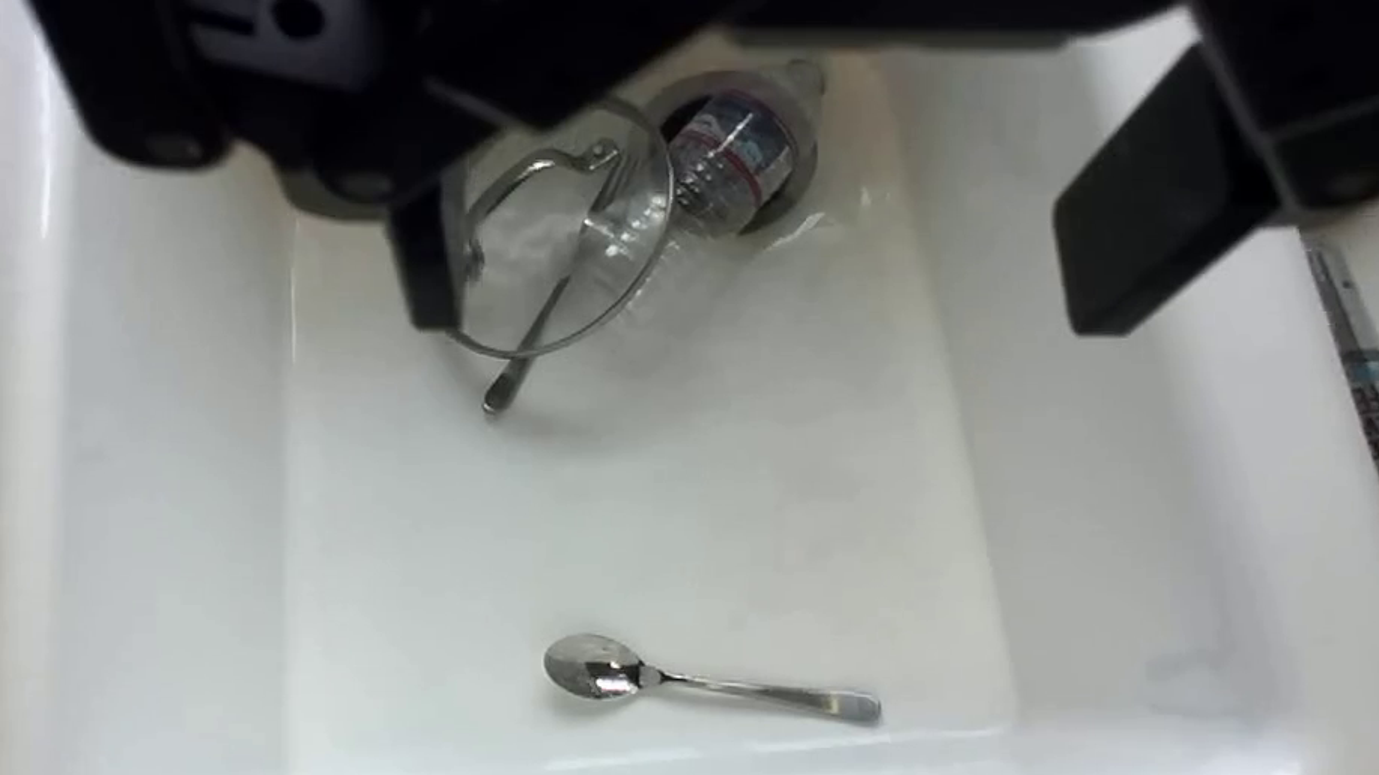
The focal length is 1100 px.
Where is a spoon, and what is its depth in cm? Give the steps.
Position in the image: (707, 685)
Endpoints: (545, 657), (877, 724)
Apparent span = √((877 - 545)² + (724 - 657)²) = 339 px
Real span ≈ 9.4 cm
Distance from the camera = focal length × real span / apparent span = 1100 × 9.4 / 339 = 30.5 cm
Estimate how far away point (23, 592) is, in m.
0.249
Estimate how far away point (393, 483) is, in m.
0.347
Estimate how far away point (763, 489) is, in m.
0.327
